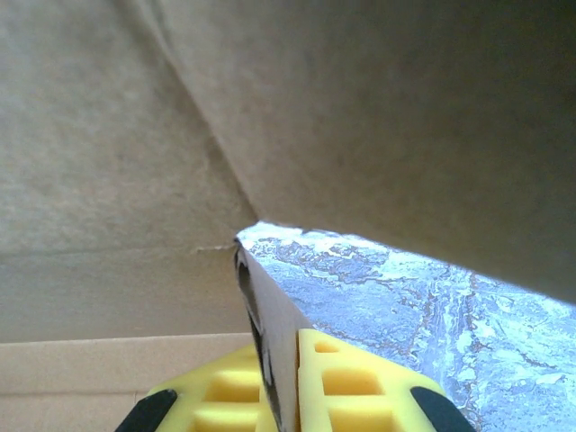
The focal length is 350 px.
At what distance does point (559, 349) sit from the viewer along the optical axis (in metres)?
0.21

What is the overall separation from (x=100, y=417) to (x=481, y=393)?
22.3 centimetres

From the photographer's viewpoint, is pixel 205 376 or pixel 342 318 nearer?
pixel 205 376

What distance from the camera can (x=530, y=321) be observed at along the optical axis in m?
0.22

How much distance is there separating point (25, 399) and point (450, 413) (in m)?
0.27

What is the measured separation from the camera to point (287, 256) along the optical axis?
30.9cm

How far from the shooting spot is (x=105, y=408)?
21.2 cm

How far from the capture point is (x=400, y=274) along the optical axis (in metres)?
0.27

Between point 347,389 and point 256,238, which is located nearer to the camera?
point 347,389

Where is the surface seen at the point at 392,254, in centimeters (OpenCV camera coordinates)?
(8.6, 3.1, 29.1)

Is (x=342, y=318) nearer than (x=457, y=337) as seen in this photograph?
No

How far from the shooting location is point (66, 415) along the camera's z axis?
21.2cm

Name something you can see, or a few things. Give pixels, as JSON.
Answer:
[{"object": "raised panel", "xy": [387, 117]}]

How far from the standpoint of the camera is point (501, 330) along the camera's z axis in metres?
0.22

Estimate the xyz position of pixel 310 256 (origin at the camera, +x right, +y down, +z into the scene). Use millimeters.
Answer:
(18, 35, 305)

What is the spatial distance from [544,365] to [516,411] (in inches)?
1.42

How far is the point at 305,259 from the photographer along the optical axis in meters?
0.30

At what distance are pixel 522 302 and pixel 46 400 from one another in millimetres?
317
